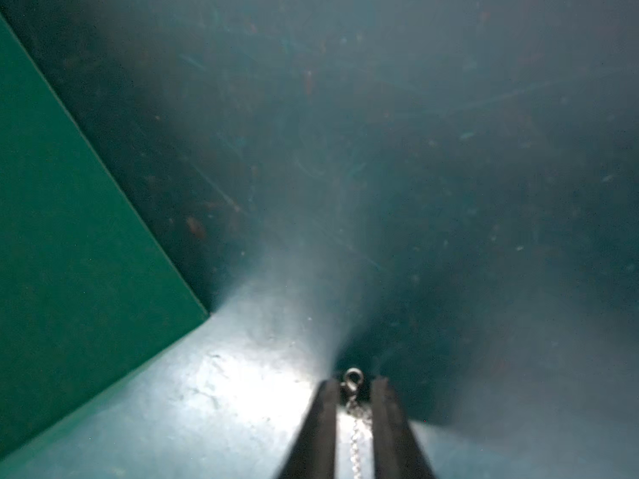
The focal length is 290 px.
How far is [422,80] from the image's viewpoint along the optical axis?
8.9cm

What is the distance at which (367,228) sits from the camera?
0.310 ft

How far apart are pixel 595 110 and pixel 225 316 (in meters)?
0.13

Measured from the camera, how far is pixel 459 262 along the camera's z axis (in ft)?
0.29

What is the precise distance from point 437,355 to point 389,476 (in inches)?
1.51

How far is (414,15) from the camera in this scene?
88mm

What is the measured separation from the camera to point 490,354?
89 mm

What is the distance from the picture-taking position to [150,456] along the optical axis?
11.6 centimetres

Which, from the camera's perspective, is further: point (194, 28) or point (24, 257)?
point (194, 28)

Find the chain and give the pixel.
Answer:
[357,428]

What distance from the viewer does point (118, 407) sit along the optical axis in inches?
4.62

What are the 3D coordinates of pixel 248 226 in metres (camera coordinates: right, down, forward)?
(-0.024, -0.004, 0.102)

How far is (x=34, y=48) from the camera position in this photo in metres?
0.11

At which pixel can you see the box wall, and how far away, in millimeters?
(40,185), 92 millimeters

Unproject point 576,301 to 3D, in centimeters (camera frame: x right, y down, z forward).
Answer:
(8.0, 1.8, 8.3)

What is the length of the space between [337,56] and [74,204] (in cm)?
9.3
